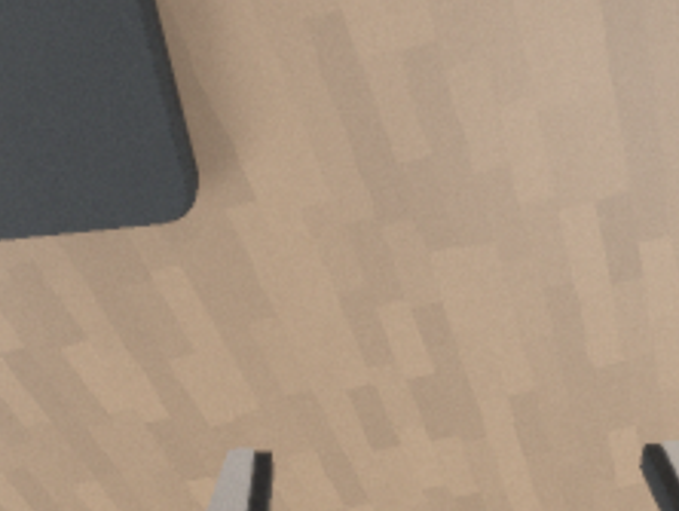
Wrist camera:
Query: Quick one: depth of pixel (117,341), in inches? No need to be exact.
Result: 9 in.
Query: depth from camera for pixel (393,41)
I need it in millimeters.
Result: 178 mm.
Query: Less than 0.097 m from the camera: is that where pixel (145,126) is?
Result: Nope.
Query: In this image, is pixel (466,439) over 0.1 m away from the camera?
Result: Yep.
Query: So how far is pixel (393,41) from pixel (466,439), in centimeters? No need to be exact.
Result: 13 cm.
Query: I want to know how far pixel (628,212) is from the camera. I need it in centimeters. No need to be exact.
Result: 21 cm.
